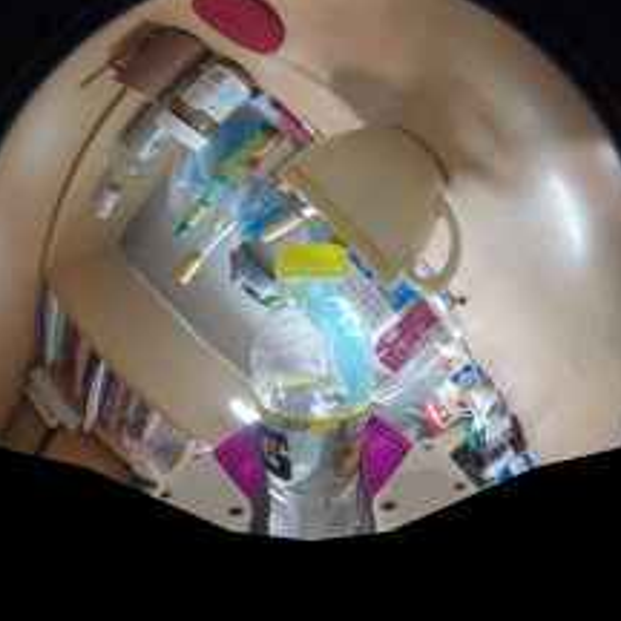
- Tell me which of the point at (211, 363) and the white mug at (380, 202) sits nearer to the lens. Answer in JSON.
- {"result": "white mug at (380, 202)"}
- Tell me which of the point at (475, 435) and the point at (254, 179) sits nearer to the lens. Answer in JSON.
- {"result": "point at (254, 179)"}
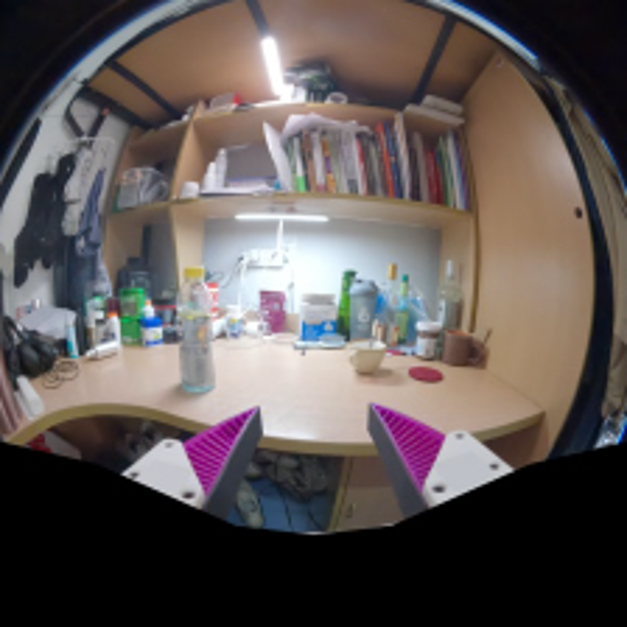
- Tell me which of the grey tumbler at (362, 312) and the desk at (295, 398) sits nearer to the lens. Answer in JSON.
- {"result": "desk"}
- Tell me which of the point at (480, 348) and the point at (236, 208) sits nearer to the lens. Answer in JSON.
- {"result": "point at (480, 348)"}
